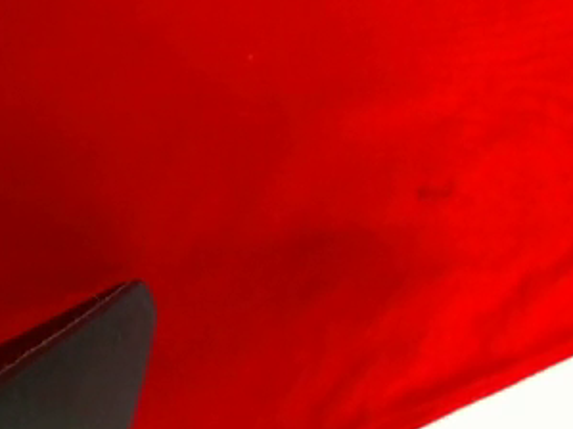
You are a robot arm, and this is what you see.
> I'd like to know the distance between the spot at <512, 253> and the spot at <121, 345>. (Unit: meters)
0.11 m
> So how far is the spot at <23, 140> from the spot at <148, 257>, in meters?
0.03 m
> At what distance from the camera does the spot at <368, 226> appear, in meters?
0.18 m
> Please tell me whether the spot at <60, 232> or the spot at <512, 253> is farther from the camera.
the spot at <512, 253>
